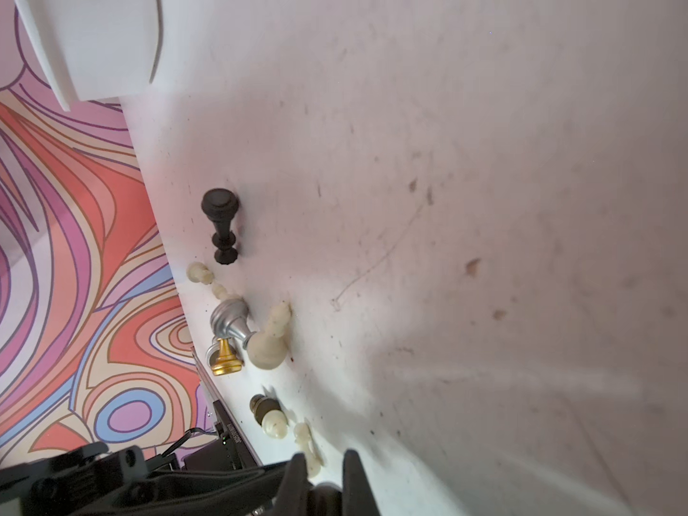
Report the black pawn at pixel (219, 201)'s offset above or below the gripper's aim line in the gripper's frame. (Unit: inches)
Up: 2.0 inches
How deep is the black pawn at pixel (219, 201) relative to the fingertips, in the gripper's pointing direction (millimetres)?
100 millimetres
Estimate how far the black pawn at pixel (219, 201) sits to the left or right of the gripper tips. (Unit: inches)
Left: 2.2 inches
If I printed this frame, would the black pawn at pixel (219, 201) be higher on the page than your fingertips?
Yes
